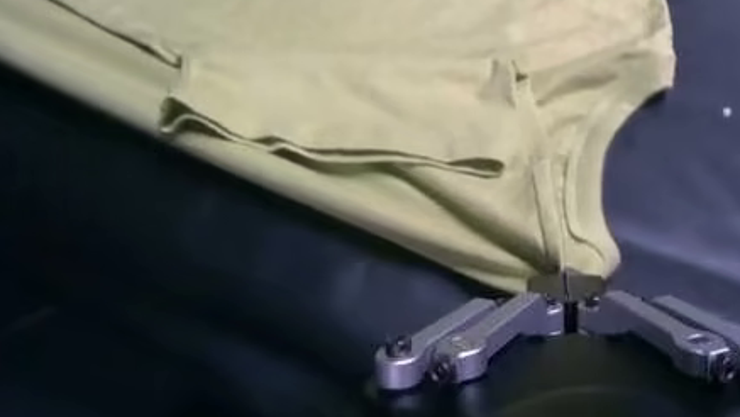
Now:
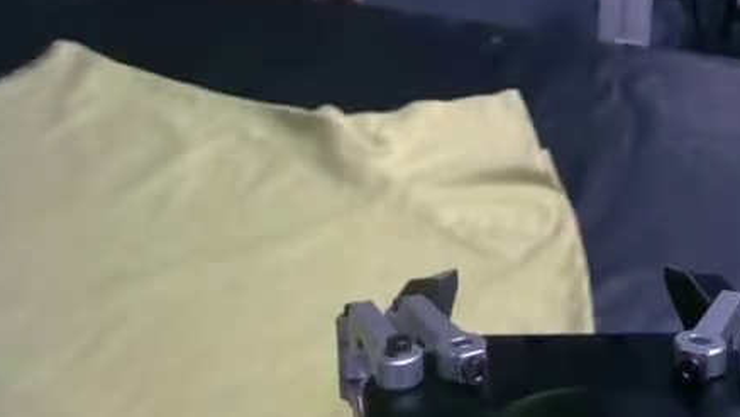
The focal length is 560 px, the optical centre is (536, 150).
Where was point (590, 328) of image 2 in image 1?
[665, 28]
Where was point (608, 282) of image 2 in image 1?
[680, 2]
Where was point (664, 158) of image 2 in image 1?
out of view
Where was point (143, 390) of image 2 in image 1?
[289, 37]
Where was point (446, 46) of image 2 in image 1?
out of view
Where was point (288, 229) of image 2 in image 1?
out of view
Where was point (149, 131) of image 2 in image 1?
out of view
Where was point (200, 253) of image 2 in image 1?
out of view
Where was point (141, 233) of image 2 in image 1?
out of view
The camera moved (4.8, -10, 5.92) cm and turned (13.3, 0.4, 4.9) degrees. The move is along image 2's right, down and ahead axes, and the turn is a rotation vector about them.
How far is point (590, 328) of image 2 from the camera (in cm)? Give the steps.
In image 1: (665, 28)
Lens distortion: small
Corrected for the turn = (665, 28) rotated by (-13.3, -0.4, -4.9) degrees = (653, 150)
Disparity in y = 150 - 328 = -178 px
Pixels from centre = 150 - 150 = 0 px
Depth = (focal length × move down - pixels from centre × move ahead) / disparity = (560 × (-10) - 0 × 5.92) / (-178) = (-5600 - 0) / (-178) = -5600 / (-178) = 31.5 cm
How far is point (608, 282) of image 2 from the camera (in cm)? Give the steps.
In image 1: (680, 2)
Lens distortion: small
Corrected for the turn = (680, 2) rotated by (-13.3, -0.4, -4.9) degrees = (664, 124)
Disparity in y = 124 - 282 = -158 px
Pixels from centre = 124 - 150 = -26 px
Depth = (focal length × move down - pixels from centre × move ahead) / disparity = (560 × (-10) - (-26) × 5.92) / (-158) = (-5600 - (-153.92)) / (-158) = -5446.08 / (-158) = 34.5 cm
